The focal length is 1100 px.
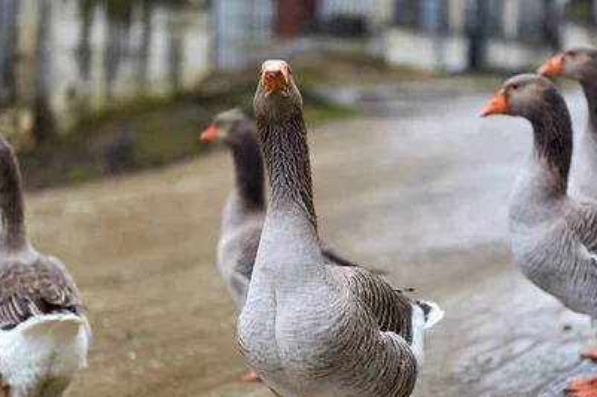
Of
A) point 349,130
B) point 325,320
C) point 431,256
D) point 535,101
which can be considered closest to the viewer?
point 325,320

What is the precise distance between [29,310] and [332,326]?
2.16m

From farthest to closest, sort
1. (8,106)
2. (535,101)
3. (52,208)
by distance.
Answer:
1. (8,106)
2. (52,208)
3. (535,101)

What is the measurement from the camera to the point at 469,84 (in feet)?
79.6

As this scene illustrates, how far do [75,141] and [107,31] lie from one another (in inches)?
83.0

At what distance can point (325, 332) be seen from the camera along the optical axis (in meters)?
4.48

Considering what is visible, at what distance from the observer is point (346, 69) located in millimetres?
23523

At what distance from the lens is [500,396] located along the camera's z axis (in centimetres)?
623

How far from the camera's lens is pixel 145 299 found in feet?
29.3

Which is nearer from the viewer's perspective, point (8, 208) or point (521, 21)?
point (8, 208)

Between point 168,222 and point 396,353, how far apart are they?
717 centimetres

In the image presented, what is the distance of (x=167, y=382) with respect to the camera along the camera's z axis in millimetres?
6952

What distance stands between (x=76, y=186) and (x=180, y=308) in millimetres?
5627

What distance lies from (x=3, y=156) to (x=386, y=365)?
3293 mm

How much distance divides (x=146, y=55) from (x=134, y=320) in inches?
386

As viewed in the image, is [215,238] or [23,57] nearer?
[215,238]

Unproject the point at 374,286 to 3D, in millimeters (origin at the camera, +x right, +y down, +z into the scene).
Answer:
(349, 404, 5048)

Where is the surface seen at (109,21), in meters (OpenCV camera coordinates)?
(-2.82, -2.65, 16.66)

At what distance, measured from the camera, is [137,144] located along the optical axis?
15.3 metres

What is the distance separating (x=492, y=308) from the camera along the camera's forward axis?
808cm

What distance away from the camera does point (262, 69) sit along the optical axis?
15.5 feet

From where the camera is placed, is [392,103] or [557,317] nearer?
[557,317]

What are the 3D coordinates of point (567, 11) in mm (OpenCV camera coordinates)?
(7946, -5534, 32308)
